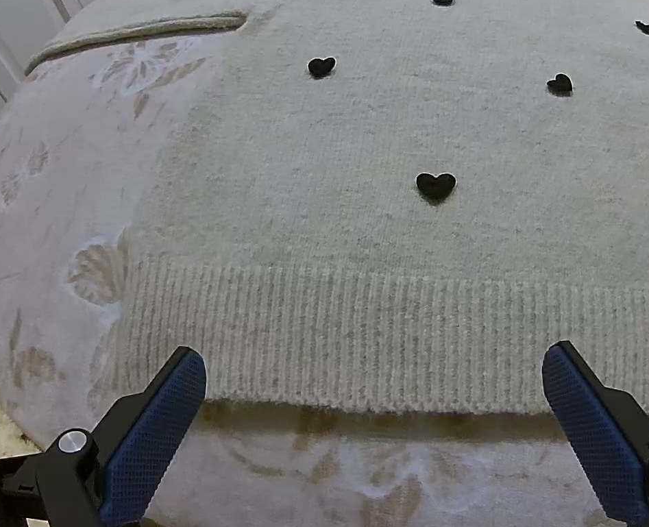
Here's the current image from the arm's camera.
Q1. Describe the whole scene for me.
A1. A pale knitted garment with small black hearts and a ribbed hem lies spread out on a light fabric surface with a beige floral pattern. Two black gripper fingers with dark blue textured pads reach in from the bottom left and bottom right. A bit of something white and panelled shows in the top left corner.

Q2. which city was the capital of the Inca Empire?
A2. Cusco, in what is now Peru, was the Inca capital.

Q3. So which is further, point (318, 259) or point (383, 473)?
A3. point (318, 259)

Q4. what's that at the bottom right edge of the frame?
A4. A gripper finger with a blue pad

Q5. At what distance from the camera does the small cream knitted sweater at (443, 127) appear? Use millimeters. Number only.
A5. 242

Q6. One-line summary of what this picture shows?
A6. A gripper's two fingers are open in front of the ribbed hem of a cream knit garment laid flat on floral fabric.

